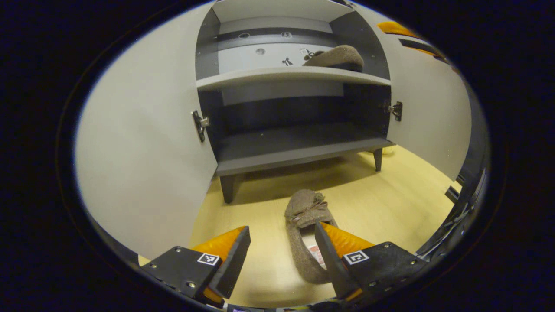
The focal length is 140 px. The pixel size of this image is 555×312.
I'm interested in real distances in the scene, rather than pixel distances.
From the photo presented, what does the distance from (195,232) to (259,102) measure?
48.8 cm

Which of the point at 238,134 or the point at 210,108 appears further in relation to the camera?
the point at 238,134

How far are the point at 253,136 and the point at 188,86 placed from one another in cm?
26.4

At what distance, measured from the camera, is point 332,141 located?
1.095ft

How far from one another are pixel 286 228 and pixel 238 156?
0.200 metres

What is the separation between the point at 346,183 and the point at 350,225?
0.146 meters

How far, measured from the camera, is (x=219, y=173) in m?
0.257

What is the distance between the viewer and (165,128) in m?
0.118

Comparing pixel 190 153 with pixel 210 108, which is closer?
pixel 190 153

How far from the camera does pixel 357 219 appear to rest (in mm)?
229

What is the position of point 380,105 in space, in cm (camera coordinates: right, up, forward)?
(30.4, 17.4, 30.0)

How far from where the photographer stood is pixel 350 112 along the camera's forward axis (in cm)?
47.2

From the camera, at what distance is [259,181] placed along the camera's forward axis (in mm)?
388

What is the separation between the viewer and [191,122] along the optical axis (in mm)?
179

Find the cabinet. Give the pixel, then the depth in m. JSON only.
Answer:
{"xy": [285, 143], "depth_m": 0.349}

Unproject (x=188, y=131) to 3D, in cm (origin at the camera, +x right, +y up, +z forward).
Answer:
(-13.2, 4.5, 17.2)

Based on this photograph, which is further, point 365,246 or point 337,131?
point 337,131

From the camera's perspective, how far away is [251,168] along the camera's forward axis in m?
0.263
